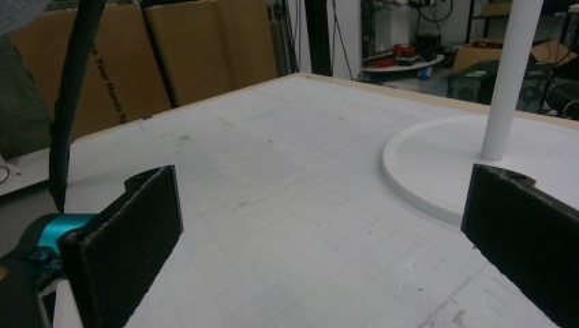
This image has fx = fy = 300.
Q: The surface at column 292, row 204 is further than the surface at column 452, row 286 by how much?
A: 10 cm
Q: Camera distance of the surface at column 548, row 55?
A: 202 cm
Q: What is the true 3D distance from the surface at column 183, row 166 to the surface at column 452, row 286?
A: 33 cm
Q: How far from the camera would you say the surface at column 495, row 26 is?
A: 287 cm
